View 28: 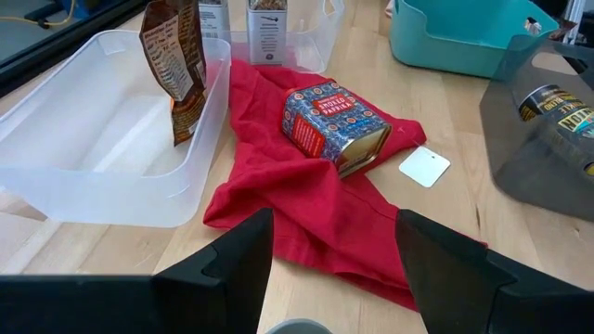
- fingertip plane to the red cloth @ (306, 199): 97 mm
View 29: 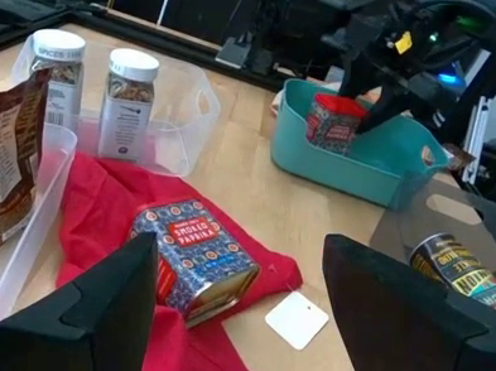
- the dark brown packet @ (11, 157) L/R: Left
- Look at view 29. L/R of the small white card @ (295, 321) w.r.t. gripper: Right
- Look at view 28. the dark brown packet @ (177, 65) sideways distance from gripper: Left 113 mm
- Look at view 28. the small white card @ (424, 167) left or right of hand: Right
